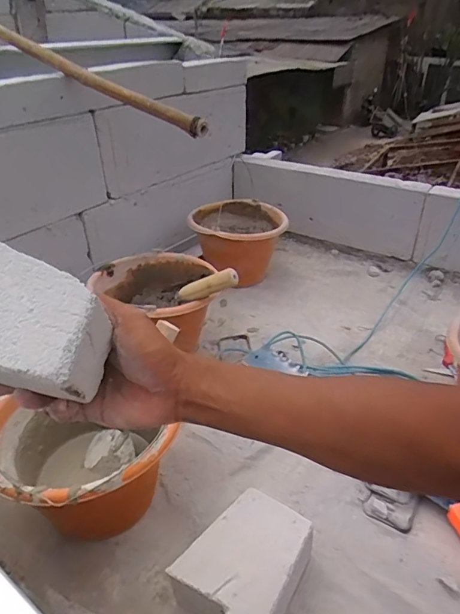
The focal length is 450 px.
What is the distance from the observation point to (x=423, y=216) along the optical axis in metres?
1.175

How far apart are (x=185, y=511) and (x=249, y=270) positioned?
65.8 centimetres

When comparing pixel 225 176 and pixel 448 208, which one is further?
pixel 225 176

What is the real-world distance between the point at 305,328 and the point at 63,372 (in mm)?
790

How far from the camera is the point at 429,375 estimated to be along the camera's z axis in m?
0.890

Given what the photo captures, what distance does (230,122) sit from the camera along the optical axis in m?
1.381

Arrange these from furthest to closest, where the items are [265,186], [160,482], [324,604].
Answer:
[265,186], [160,482], [324,604]

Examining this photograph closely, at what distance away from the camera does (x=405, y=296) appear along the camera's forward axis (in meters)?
1.127

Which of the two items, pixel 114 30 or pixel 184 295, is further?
pixel 114 30

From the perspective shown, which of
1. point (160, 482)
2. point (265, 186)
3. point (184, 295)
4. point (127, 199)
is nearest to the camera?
point (160, 482)

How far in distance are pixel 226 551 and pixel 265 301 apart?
68.5 cm

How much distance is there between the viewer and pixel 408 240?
1.227m

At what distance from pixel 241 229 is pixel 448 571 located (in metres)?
0.838

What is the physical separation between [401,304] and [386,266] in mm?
204

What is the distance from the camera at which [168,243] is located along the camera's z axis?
129.4 centimetres

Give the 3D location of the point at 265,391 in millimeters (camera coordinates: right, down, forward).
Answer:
(26, 62, 329)

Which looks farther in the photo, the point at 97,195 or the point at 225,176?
the point at 225,176

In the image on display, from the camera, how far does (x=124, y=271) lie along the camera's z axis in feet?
3.171

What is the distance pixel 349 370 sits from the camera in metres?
0.882

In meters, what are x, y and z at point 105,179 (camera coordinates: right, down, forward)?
(-0.292, -0.298, 1.052)

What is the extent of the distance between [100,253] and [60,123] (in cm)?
29.6

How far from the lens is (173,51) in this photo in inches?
56.72

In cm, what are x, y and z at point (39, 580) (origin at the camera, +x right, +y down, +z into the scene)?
(-24.5, 35.1, 57.8)
